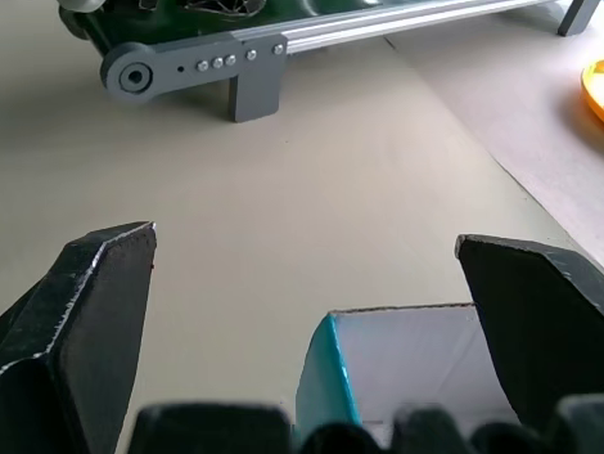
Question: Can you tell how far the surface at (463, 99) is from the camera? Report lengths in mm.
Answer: Approx. 454 mm.

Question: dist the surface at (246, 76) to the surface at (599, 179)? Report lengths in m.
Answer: Approx. 0.285 m.

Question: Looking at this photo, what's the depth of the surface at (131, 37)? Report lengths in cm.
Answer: Approx. 29.9 cm.

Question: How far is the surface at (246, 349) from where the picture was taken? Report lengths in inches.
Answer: Approx. 9.6 in.

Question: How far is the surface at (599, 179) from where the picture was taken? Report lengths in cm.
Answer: Approx. 40.5 cm.

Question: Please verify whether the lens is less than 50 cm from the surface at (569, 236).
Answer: Yes.

